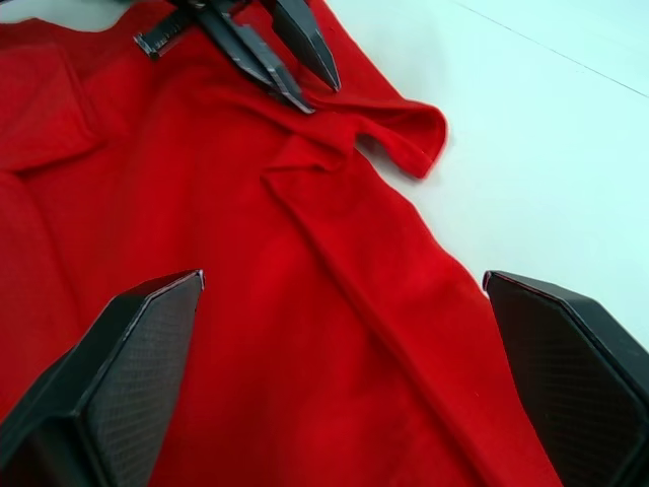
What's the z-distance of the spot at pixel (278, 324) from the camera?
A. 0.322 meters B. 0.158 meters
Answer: B. 0.158 meters
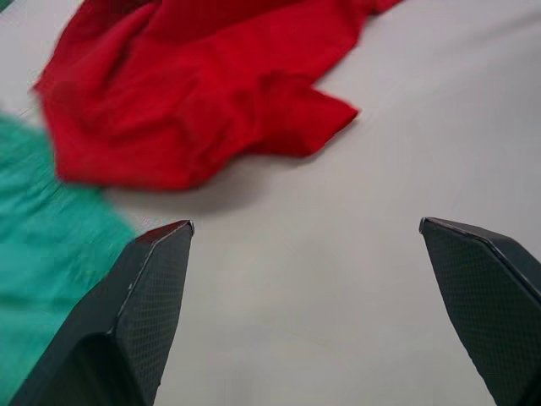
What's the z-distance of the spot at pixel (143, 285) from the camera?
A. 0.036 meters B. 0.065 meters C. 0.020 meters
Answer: B. 0.065 meters
